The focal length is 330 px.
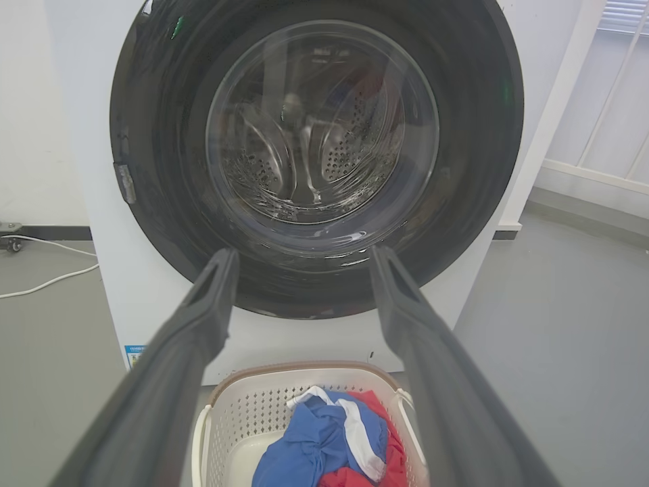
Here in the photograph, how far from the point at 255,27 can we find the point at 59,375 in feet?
2.39

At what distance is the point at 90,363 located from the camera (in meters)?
0.67

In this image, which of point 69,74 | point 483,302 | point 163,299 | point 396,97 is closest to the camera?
point 69,74

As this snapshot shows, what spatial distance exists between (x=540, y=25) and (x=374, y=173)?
27.0 cm

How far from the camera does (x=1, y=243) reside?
0.94 meters

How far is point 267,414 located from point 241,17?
56.9 cm

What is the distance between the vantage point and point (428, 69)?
0.38 meters

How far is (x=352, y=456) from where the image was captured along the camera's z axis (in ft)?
1.46

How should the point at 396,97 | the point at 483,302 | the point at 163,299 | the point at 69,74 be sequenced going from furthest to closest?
the point at 483,302, the point at 163,299, the point at 396,97, the point at 69,74

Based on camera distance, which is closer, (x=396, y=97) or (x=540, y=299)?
(x=396, y=97)

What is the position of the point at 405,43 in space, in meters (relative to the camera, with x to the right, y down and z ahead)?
(0.090, -0.223, 0.364)

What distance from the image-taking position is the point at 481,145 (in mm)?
419

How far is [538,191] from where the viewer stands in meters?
1.74

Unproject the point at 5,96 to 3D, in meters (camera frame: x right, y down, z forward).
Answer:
(-0.818, -0.377, 0.796)

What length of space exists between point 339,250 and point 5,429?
2.117 ft

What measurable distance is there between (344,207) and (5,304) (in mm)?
868

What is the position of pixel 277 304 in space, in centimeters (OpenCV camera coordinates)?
(-7.1, 9.1, 49.8)

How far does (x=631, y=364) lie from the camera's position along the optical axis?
0.83 meters

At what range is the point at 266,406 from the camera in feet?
1.83

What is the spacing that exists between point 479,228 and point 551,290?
80.5 cm

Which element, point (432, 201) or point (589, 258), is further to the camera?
point (589, 258)

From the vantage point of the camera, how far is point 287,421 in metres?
0.58

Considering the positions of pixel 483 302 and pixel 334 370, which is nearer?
pixel 334 370
